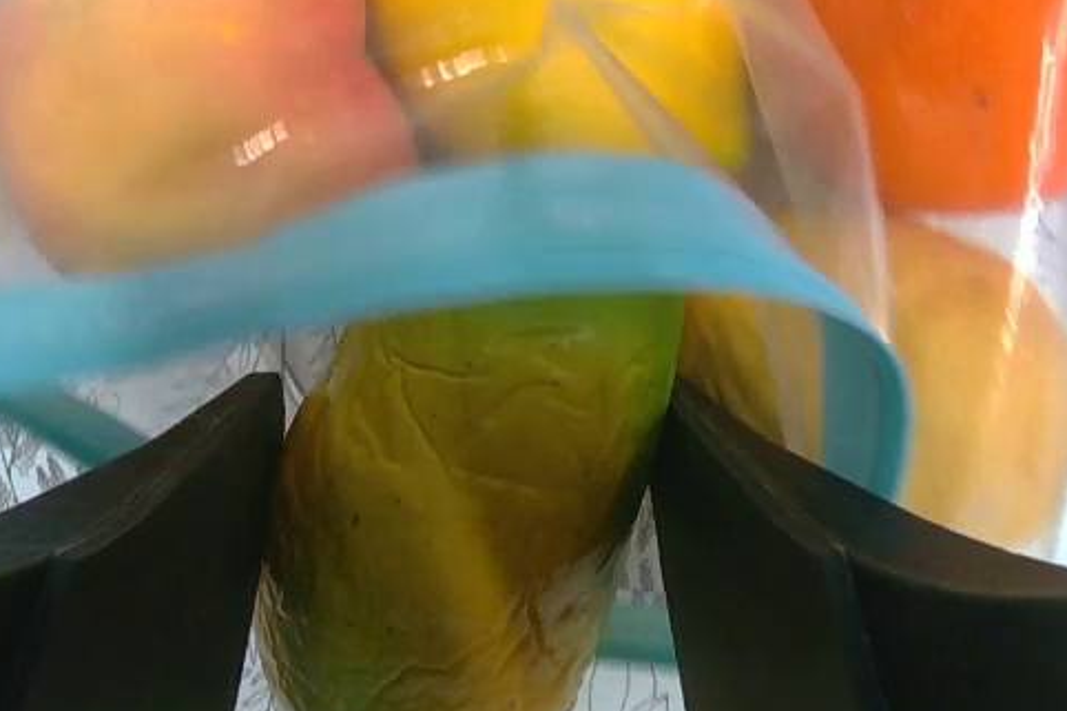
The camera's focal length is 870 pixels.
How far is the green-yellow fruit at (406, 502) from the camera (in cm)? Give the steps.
Real size ≈ 5.0 cm
Edge pixels: (282, 468), (615, 559)
Size in pixels = sqrt((615 - 282)^2 + (559 - 468)^2) = 345 px
Distance = focal length * real size / size in pixels = 870 * 5.0 / 345 = 12.6 cm
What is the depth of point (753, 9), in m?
0.161
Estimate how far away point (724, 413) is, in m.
0.122
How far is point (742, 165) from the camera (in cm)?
16.4
